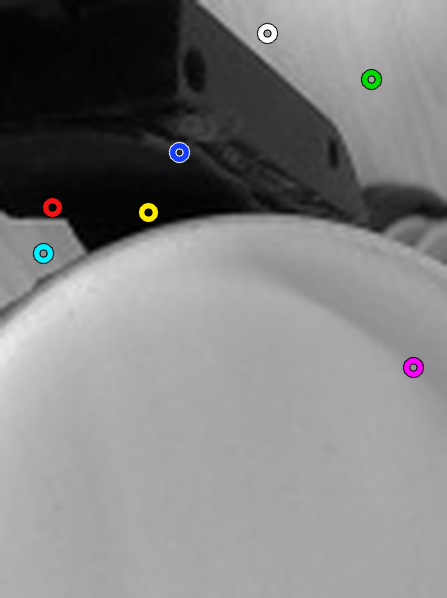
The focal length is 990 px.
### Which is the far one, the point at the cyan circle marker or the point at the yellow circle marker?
point at the cyan circle marker

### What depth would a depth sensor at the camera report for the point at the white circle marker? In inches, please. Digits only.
12

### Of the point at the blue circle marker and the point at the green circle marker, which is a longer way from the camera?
point at the green circle marker

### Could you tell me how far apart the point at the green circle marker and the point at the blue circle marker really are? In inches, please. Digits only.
10

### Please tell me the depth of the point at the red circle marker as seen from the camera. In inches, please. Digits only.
4

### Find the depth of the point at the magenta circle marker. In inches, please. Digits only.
4

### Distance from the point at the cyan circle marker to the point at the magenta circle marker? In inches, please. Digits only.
7

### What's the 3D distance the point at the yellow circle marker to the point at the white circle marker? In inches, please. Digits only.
8

